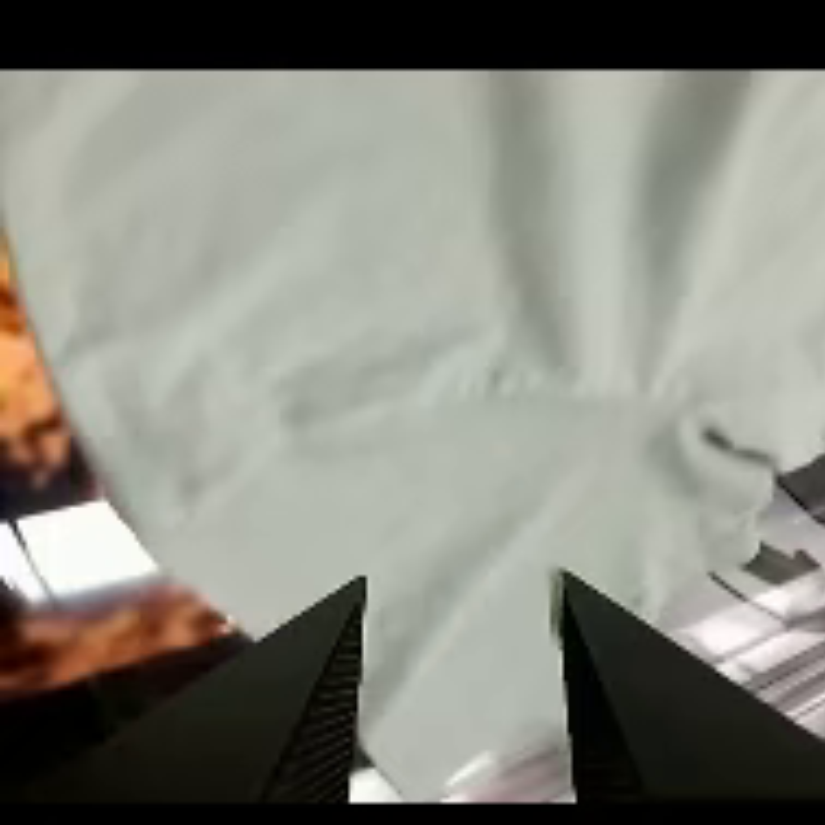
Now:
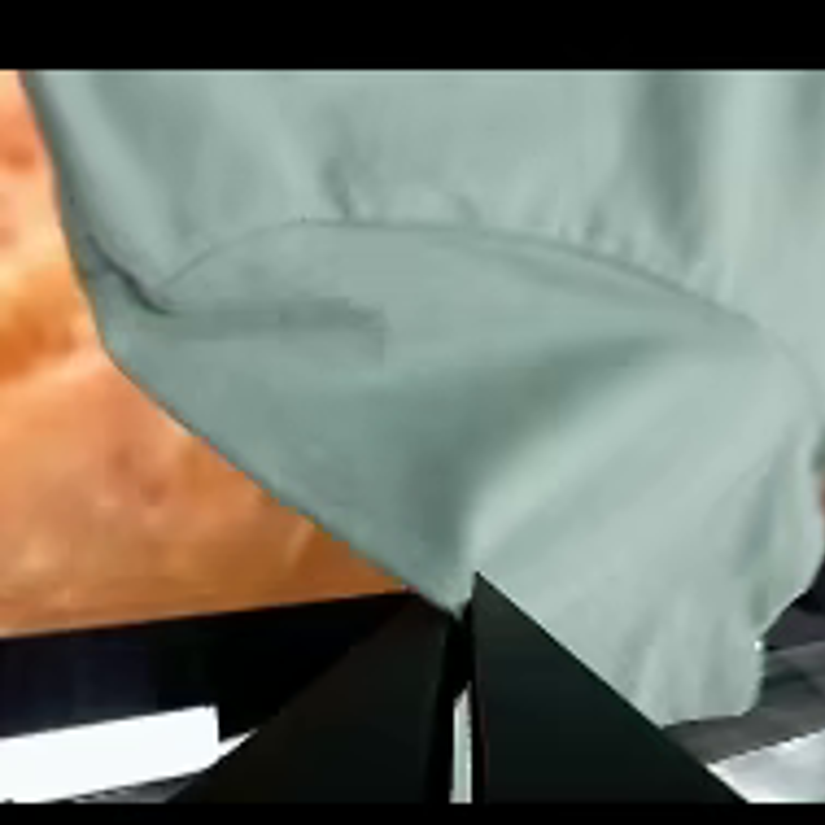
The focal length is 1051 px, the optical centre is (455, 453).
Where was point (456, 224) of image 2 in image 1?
[397, 402]
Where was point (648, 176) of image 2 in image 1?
[548, 323]
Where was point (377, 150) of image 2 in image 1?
[331, 377]
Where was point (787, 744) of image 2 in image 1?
[720, 621]
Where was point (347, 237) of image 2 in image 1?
[315, 438]
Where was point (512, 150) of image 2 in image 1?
[435, 342]
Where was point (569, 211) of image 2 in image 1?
[486, 365]
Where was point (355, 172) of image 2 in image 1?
[317, 394]
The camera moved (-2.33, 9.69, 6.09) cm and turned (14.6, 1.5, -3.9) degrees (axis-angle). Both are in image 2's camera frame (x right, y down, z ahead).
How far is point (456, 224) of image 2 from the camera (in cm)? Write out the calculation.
In image 1: (397, 402)
Lens distortion: small
Corrected for the turn = (397, 402) rotated by (-14.6, -1.5, 3.9) degrees = (362, 668)
Parallax in y = 668 - 224 = 444 px
Pixels from centre = 668 - 453 = 215 px
Depth = (focal length * move down - pixels from centre * move ahead) / parallax = (1051 * 9.69 - 215 * 6.09) / 444 = (10184.19 - 1309.35) / 444 = 8874.84 / 444 = 20.0 cm
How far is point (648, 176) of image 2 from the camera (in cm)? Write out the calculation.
In image 1: (548, 323)
Lens distortion: small
Corrected for the turn = (548, 323) rotated by (-14.6, -1.5, 3.9) degrees = (520, 598)
Parallax in y = 598 - 176 = 422 px
Pixels from centre = 598 - 453 = 145 px
Depth = (focal length * move down - pixels from centre * move ahead) / parallax = (1051 * 9.69 - 145 * 6.09) / 422 = (10184.19 - 883.05) / 422 = 9301.14 / 422 = 22.0 cm
